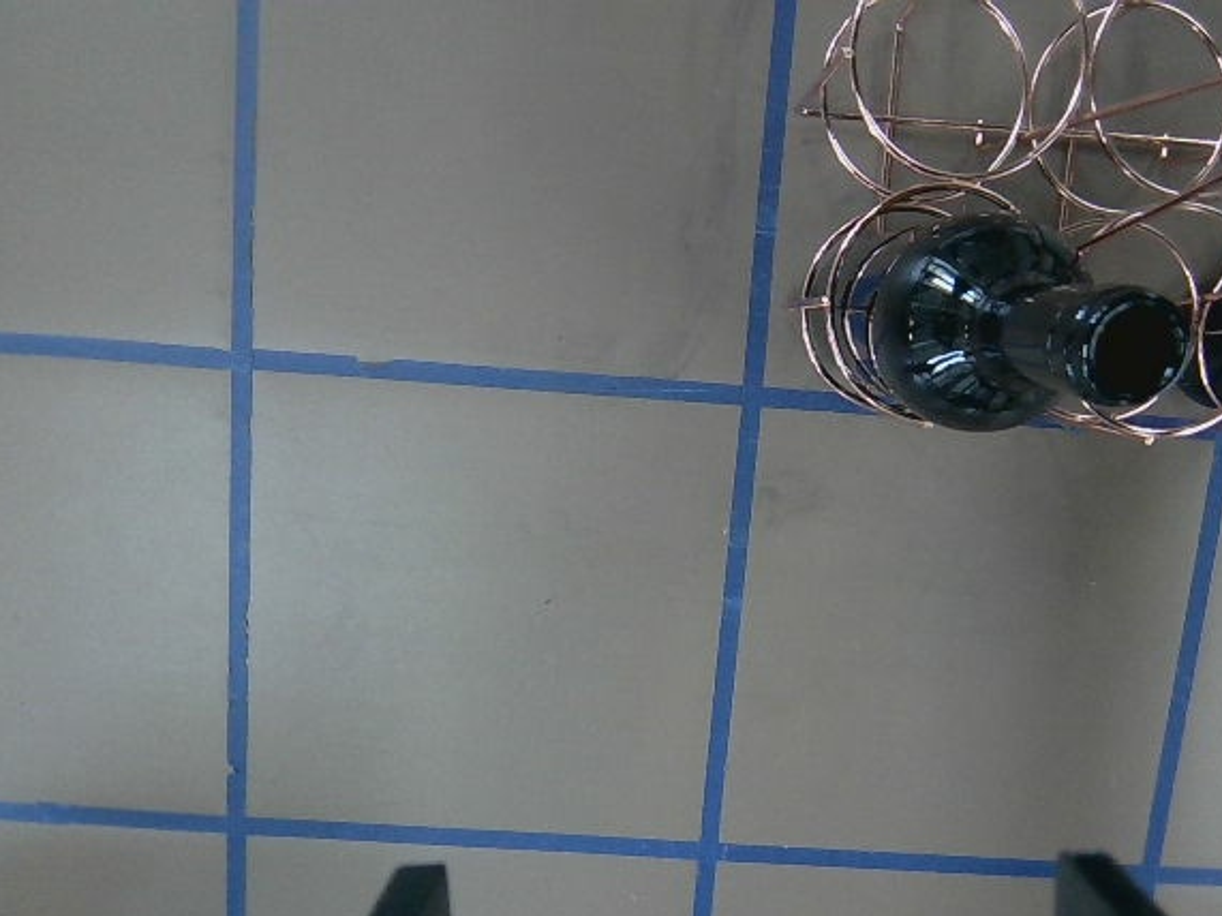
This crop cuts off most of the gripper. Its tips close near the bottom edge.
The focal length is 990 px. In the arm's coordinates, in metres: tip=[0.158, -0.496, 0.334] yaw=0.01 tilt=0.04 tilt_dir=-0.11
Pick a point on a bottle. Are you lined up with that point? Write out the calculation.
Bottle: pixel (994, 326)
Going straight down, the gripper lands at: (675, 560)
Gap right in the image ≈ 0.089 m
Gap up in the image ≈ 0.098 m
Image right, in the arm's axes = (cos(yaw), sin(yaw)) = (cos(0.01), sin(0.01)) = (1.000, 0.010)
Image up, in the arm's axes = (-sin(yaw), cos(yaw)) = (-0.010, 1.000)
Move = gap right * image right + gap up * image up = 0.089 * (1.000, 0.010) + 0.098 * (-0.010, 1.000) = (0.088, 0.099) m
New position = tip + move = (0.158, -0.496) + (0.088, 0.099) = (0.246, -0.397) m
Distance to move = sqrt(0.088^2 + 0.099^2) = 0.132 m
Lined up (within 0.02 m)? 0.132 >= 0.02, so no
